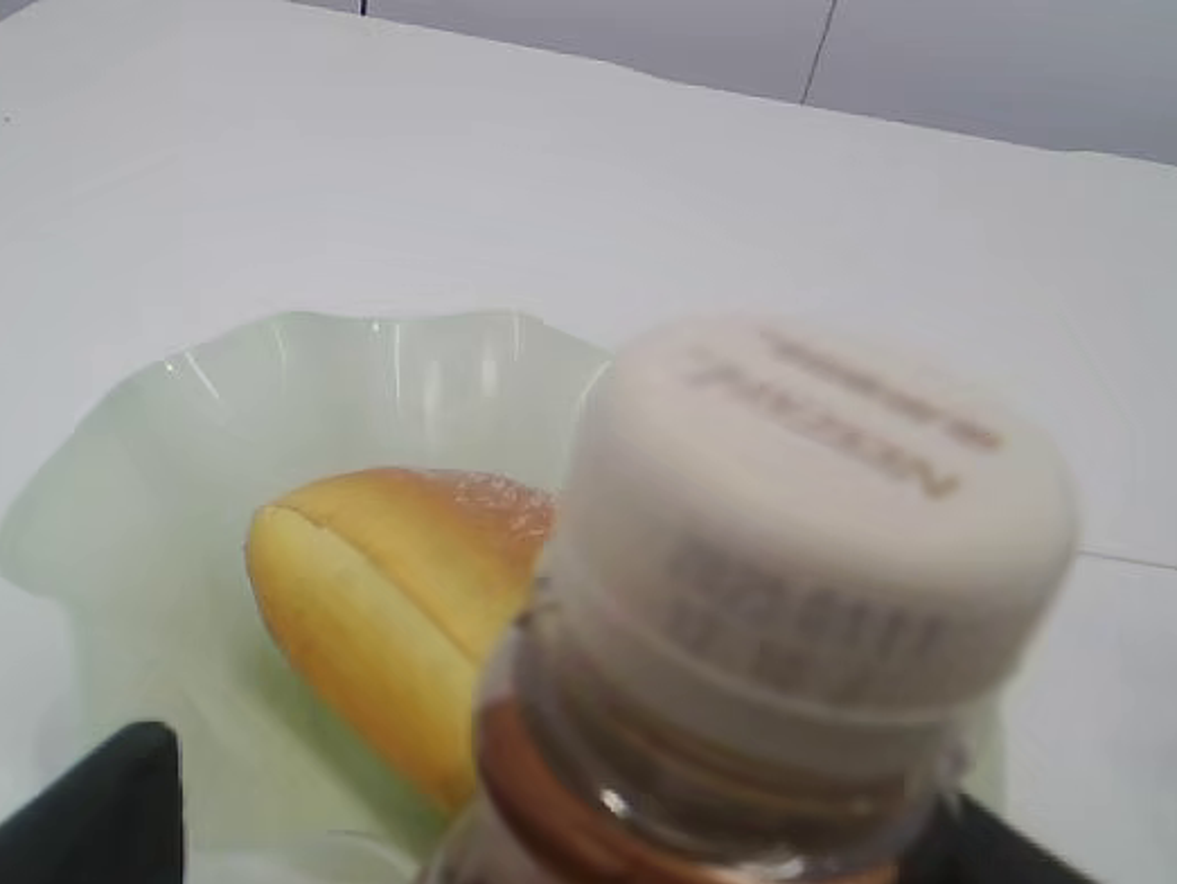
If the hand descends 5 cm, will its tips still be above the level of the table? Yes
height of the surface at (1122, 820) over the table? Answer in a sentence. Its height is 0.0 cm.
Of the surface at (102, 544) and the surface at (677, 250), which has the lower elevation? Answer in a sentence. It's the surface at (677, 250).
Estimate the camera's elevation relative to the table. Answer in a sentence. The camera is at 20.6 cm.
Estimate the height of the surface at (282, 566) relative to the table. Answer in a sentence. It's 4.5 cm up.
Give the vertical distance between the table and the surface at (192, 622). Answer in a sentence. Its height is 3.1 cm.
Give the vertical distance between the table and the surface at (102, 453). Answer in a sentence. It's 5.7 cm up.
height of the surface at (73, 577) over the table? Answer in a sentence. It's 5.4 cm up.
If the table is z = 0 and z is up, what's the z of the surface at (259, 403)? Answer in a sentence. It's 4.7 cm up.
